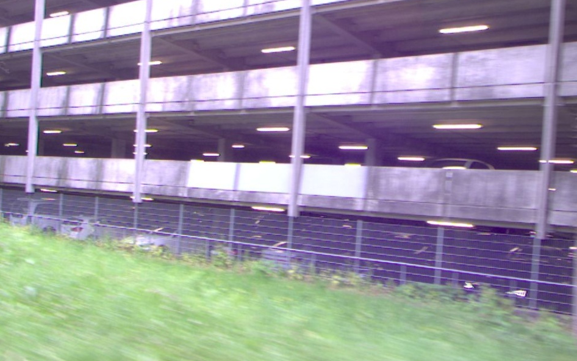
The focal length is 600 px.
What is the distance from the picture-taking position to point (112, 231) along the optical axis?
24.3 meters

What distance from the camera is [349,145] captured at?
2763 centimetres

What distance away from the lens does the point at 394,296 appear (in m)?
13.0

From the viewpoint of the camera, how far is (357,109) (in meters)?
17.1

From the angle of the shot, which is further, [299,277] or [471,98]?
[299,277]

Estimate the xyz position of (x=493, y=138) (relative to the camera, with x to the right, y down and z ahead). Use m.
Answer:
(7.19, -1.44, 20.48)

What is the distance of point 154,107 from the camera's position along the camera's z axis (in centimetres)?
2272

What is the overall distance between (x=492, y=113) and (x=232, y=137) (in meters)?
12.7

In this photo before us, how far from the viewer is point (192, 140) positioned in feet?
107

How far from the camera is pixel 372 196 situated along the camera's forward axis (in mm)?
16297

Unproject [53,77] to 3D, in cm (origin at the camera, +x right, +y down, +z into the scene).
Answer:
(-1220, -511, 3414)

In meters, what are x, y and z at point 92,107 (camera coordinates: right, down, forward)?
(-7.59, -2.71, 25.23)

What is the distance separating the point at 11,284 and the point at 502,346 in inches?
241

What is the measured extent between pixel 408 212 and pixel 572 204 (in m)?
4.20

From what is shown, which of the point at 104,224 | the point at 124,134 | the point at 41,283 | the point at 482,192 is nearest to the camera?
the point at 41,283

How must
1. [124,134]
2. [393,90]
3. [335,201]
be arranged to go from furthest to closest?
[124,134], [335,201], [393,90]

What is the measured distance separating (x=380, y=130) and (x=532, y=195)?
839 cm

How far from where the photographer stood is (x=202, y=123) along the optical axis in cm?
2412

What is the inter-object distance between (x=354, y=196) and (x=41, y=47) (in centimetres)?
1758

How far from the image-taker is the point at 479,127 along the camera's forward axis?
1932 centimetres

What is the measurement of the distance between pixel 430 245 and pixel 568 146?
9.27 metres

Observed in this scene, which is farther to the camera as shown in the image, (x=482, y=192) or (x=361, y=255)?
(x=361, y=255)
